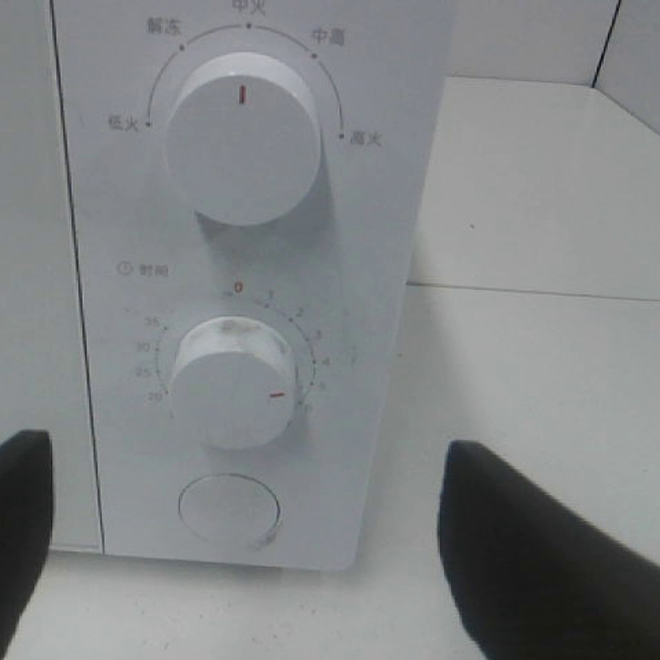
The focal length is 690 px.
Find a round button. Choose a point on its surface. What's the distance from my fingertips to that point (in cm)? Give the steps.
Where the fingertips would meet: at (255, 483), depth: about 12.0 cm
Round button: at (228, 508), depth: about 24.3 cm
Forward = object depth - fingertip depth = 24.3 - 12.0 = 12.3 cm
Right of the fingertips: about -0.9 cm
Down from the fingertips: about 4.0 cm
Distance = sqrt(forward^2 + right^2 + down^2) = sqrt(12.3^2 + (-0.9)^2 + 4.0^2) = 13.0 cm
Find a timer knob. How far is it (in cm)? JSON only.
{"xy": [230, 381], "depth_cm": 19.2}
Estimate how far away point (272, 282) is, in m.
0.193
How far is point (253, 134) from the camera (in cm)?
15.6
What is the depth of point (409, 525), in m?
0.297
